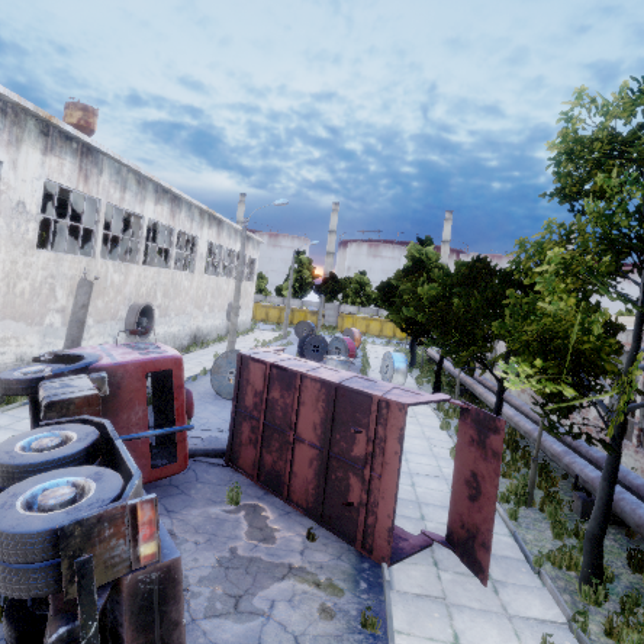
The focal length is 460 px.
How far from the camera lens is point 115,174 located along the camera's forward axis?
20139 mm

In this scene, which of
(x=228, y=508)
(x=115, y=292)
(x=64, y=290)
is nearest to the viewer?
(x=228, y=508)

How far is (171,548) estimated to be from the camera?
16.0 ft

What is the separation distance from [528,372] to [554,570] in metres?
4.49

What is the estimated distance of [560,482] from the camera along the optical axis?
15576 mm

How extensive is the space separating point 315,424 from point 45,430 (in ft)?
18.8

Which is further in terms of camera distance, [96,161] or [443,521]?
[96,161]

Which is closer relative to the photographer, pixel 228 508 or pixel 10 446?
pixel 10 446

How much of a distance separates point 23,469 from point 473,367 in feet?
45.5

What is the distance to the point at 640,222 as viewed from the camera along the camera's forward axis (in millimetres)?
7763

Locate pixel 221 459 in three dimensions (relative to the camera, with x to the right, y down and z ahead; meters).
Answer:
(-2.91, 3.84, 13.34)

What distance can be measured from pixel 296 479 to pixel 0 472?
22.1ft

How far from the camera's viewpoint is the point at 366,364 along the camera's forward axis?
34.0 meters

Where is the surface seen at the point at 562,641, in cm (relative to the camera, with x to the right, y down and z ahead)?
(373, 499, 802)

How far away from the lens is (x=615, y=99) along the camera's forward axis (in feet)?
27.0

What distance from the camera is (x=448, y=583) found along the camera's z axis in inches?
358

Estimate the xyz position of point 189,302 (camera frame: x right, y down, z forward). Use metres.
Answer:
(-9.28, -1.44, 31.56)

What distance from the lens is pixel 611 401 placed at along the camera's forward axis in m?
18.5

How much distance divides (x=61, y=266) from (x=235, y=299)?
11099 mm

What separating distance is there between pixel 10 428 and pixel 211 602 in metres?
9.55

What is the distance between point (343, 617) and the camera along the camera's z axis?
7.72 m

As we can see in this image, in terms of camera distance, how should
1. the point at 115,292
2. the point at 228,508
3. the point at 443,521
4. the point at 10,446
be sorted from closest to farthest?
the point at 10,446
the point at 228,508
the point at 443,521
the point at 115,292
